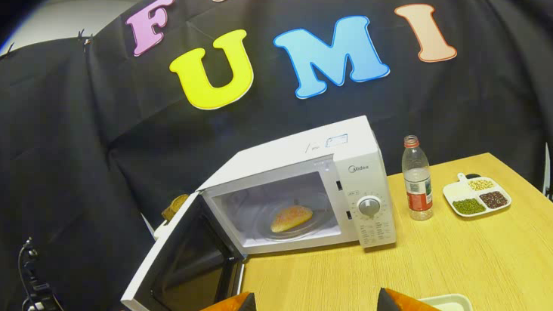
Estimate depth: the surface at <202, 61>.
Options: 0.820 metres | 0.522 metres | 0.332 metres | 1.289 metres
0.820 metres
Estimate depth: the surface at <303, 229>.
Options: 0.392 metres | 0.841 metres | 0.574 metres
0.574 metres
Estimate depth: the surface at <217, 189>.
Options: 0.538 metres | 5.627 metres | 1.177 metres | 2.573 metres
0.538 metres
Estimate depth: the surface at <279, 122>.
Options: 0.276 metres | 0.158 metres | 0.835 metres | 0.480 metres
0.835 metres
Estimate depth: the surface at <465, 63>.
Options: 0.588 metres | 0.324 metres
0.588 metres
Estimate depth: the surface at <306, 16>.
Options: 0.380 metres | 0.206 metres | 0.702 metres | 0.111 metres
0.702 metres
